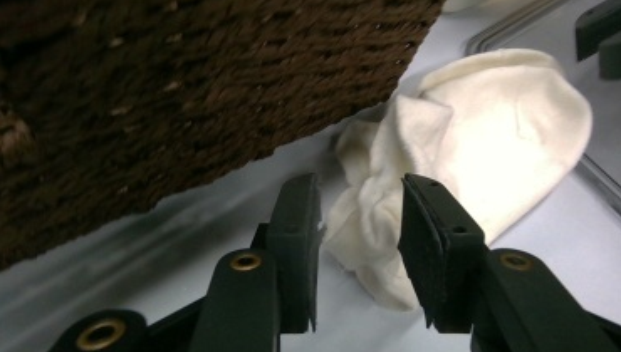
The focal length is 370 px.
The point at (296, 12) and the white sock seen at (464, 156) are 11.0 cm apart.
Of the point at (106, 161) and the white sock seen at (464, 156), the shallower in depth is the point at (106, 161).
The range from the camera to the point at (81, 61) is 7.4 cm.
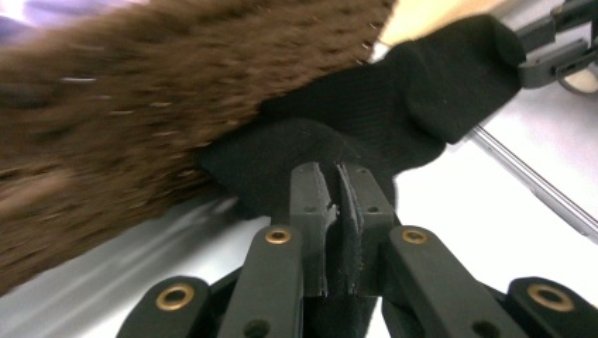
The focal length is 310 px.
The sock seen at (395, 120) and the point at (559, 95) are 18.4 cm apart.
Of the sock seen at (395, 120) and the point at (459, 302), the shallower in depth is the point at (459, 302).
The range from the camera to the point at (360, 293) is 8.0 cm.
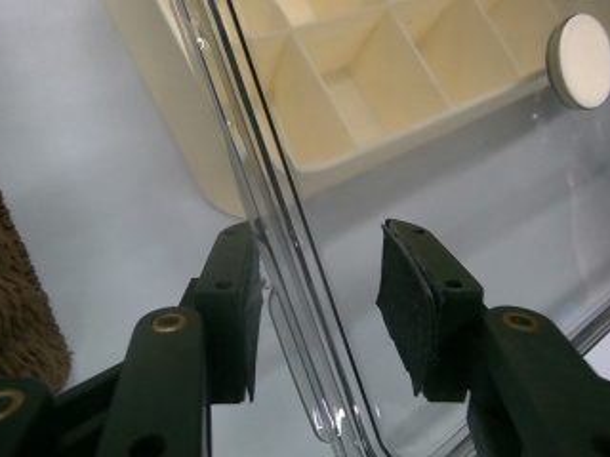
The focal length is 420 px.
The point at (469, 355) and the point at (4, 193) are 17.8 cm apart.
Of the point at (25, 252) and the point at (443, 364), the shallower in depth is the point at (443, 364).
The range from the camera to the point at (4, 193) is 16.1 cm.
